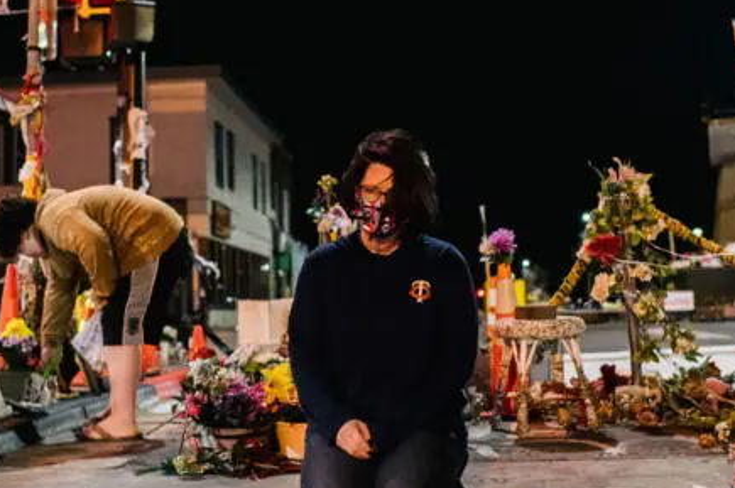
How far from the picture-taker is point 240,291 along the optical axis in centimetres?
3717

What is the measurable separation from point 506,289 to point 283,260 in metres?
37.6

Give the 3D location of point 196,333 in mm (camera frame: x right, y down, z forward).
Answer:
(-2182, 1144, 13606)

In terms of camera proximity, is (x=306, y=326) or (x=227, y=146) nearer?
(x=306, y=326)

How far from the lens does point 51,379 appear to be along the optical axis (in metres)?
9.05

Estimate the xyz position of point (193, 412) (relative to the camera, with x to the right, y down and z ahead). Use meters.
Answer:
(-1.02, 0.99, 6.22)

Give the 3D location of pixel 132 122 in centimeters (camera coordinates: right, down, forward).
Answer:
(-265, -137, 1196)

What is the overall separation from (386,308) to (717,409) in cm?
439

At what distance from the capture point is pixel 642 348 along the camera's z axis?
8.38 m

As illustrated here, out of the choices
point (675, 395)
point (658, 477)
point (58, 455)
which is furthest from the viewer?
point (675, 395)

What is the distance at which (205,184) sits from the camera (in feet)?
98.8

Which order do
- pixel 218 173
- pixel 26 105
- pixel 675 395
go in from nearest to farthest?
pixel 675 395 < pixel 26 105 < pixel 218 173

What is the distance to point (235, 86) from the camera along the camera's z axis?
3248cm

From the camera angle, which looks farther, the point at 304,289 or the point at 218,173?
the point at 218,173

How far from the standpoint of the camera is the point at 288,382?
647cm

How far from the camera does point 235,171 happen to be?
114ft

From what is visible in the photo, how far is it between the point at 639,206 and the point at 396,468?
5.05m

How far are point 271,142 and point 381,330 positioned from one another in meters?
38.6

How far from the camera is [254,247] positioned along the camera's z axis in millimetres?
38758

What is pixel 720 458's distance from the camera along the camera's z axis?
246 inches

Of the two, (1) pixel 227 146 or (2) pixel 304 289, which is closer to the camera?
(2) pixel 304 289

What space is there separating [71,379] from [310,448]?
22.5ft

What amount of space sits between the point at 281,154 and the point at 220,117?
13.1 metres
